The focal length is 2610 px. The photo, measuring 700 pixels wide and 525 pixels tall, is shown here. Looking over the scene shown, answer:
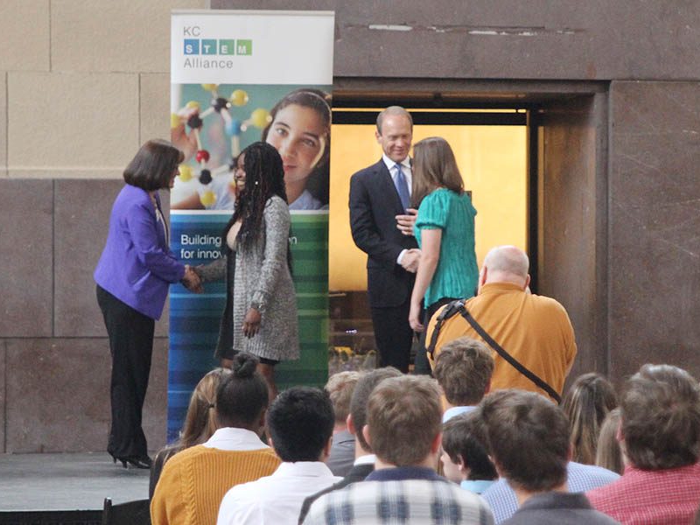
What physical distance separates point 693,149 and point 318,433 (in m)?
10.4

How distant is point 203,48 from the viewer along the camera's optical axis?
14.5 meters

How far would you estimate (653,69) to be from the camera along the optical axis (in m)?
17.7

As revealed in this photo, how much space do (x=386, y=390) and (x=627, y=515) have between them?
3.07 feet

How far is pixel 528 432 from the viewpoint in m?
6.19

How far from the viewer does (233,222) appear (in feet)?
47.9

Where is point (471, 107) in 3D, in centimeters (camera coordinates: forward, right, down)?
(1939, 90, -115)

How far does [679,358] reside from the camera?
17.8 metres

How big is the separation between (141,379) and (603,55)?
4359mm

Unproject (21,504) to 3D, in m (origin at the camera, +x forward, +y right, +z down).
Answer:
(12.77, -1.60, 1.18)

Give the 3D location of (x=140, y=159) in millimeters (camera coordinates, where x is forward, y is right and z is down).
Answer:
(14845, -1190, -584)

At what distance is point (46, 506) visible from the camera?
12.6 metres

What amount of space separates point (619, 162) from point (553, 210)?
1555mm

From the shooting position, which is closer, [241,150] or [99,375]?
[241,150]

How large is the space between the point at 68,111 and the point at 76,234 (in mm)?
837

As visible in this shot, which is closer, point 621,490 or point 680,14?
point 621,490

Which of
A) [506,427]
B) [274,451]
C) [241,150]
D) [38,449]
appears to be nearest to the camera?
[506,427]

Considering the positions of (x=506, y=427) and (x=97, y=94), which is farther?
(x=97, y=94)

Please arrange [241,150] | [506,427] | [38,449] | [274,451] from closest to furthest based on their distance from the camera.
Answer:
[506,427]
[274,451]
[241,150]
[38,449]

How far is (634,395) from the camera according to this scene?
286 inches

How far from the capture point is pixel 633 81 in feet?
58.1

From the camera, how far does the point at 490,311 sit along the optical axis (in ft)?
39.1

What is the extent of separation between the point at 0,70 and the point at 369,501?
11925mm
